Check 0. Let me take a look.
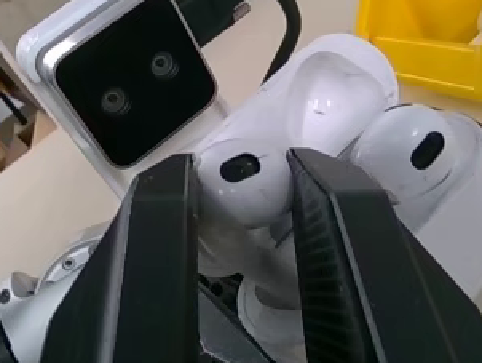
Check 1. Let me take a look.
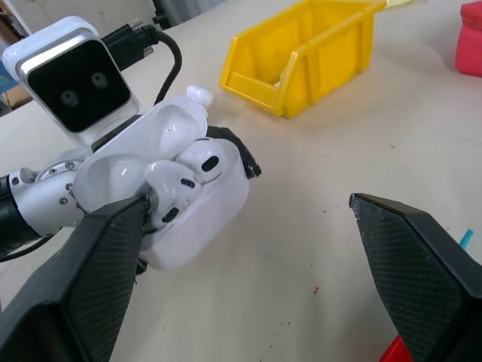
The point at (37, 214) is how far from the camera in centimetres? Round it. 22cm
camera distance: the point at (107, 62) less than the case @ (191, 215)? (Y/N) N
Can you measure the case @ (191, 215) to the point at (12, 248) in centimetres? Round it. 20cm
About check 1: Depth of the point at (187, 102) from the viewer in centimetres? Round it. 12cm
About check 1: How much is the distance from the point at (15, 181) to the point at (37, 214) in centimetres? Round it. 3cm
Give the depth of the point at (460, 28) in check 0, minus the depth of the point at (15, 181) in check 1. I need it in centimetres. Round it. 19cm
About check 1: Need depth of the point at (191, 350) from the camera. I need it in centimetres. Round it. 20cm
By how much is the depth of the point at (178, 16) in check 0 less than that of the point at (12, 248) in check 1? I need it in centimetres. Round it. 5cm
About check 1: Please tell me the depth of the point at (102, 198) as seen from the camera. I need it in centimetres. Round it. 12cm
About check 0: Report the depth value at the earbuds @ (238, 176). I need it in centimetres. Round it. 10cm
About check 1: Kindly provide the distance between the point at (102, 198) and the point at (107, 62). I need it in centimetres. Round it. 8cm
